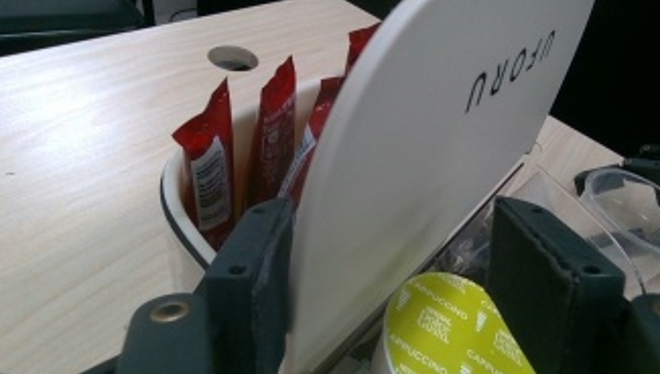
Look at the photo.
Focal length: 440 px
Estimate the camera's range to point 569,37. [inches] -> It's roughly 6.4 inches from the lens.
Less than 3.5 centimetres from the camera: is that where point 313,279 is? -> No.
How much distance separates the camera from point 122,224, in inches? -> It's about 10.9 inches away.
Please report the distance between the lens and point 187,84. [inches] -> Looks like 15.6 inches.
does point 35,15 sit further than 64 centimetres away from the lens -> Yes.
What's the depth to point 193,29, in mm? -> Maybe 470 millimetres.
